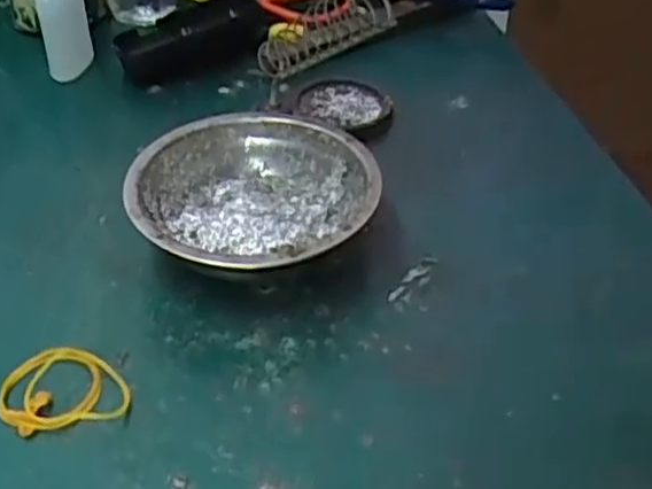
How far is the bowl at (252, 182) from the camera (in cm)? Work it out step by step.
Opposite edges: (122, 187), (383, 187)
Actual span: about 13.6 cm
Span in pixels = 383 - 122 = 261 px
Focal length: about 750 px
Distance from the camera = focal length * actual span / span in pixels = 750 * 13.6 / 261 = 39.1 cm
